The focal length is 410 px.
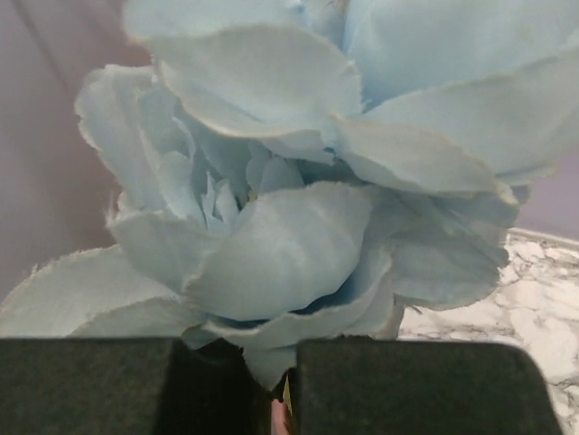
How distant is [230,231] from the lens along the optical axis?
0.234 ft

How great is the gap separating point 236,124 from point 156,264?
1.10 inches

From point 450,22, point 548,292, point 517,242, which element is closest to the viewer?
point 450,22

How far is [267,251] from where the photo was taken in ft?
0.224

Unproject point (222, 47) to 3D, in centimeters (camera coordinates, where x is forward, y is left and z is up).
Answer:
(6.4, 1.0, 2.7)

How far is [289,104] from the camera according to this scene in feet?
0.223

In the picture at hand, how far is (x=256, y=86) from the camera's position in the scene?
6.7 centimetres

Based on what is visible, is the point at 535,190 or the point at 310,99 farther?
the point at 535,190

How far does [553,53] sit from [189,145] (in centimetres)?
6.1

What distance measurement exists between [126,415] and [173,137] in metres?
0.055

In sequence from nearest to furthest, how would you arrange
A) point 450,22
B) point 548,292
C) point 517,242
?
point 450,22 → point 548,292 → point 517,242

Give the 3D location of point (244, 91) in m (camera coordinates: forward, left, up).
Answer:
(0.067, 0.007, 0.021)

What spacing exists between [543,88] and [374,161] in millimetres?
28

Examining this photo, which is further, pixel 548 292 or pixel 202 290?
pixel 548 292

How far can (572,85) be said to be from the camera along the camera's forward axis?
61 millimetres

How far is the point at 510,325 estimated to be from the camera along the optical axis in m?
0.533

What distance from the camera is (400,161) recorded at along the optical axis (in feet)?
0.214

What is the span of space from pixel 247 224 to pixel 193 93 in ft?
0.076

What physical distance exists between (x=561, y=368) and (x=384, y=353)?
589 mm

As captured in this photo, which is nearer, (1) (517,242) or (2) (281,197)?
(2) (281,197)

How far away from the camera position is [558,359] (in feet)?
1.622

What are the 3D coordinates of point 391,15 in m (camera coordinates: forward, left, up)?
(0.065, -0.016, 0.033)

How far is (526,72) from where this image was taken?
2.37 inches
